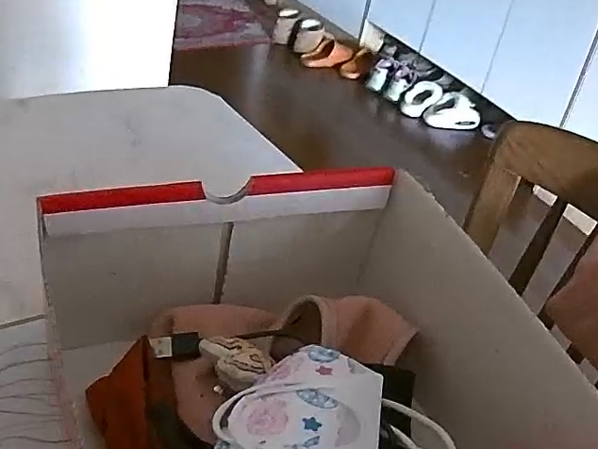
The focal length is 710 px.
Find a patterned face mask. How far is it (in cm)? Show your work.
Location: (301, 432)
Edges: (212, 424), (381, 424)
Span in pixels = 381 - 212 = 169 px
True span: about 7.6 cm
Depth = focal length * true span / span in pixels = 710 * 7.6 / 169 = 31.9 cm
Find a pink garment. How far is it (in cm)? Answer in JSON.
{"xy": [355, 320], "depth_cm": 39.3}
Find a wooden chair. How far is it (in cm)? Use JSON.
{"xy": [552, 182], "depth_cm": 74.8}
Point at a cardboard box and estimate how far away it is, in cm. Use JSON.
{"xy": [485, 297], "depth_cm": 36.0}
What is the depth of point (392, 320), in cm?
39.8
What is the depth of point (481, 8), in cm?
217.2
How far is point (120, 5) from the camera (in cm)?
126.7
